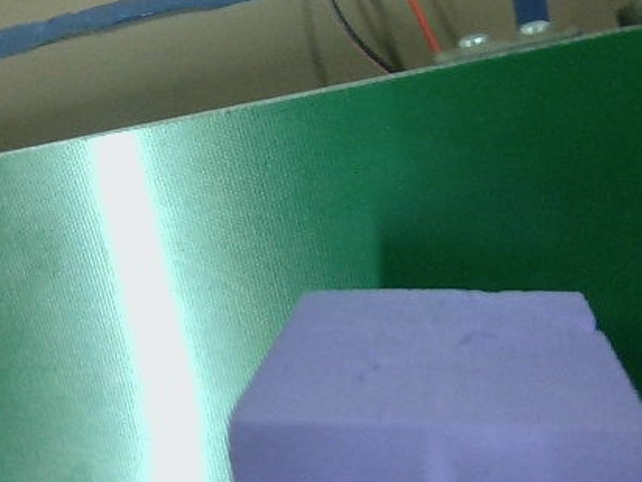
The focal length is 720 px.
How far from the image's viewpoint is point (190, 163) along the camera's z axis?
0.183m

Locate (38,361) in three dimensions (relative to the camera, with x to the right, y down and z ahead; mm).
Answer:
(-78, 33, 207)

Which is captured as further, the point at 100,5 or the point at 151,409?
the point at 100,5

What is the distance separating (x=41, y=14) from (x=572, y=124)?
0.192 meters

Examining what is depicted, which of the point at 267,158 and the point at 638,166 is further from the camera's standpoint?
the point at 267,158

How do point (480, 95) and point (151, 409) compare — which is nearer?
point (480, 95)

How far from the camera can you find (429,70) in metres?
0.164

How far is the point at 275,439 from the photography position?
117 mm

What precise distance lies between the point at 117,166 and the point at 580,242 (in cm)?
11.6

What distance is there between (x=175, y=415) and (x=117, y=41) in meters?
0.132

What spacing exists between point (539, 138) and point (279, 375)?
0.265 feet

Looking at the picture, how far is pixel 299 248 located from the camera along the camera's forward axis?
0.596 feet

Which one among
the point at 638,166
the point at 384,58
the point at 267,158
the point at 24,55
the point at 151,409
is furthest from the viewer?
the point at 24,55

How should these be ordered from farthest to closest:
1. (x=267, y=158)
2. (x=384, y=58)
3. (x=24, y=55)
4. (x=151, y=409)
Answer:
1. (x=24, y=55)
2. (x=384, y=58)
3. (x=151, y=409)
4. (x=267, y=158)

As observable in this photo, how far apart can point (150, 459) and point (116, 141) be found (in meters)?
0.088

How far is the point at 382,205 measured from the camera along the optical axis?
17.4cm

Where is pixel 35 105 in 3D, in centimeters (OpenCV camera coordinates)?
(-10.3, -4.9, 26.7)

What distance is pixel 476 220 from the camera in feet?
0.556

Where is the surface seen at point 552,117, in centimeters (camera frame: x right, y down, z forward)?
(5.2, -2.8, 16.0)

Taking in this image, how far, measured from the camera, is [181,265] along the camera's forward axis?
0.191 m

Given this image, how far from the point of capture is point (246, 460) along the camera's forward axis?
0.391 feet

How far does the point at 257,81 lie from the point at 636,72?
5.14 inches

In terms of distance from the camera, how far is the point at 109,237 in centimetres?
19.3
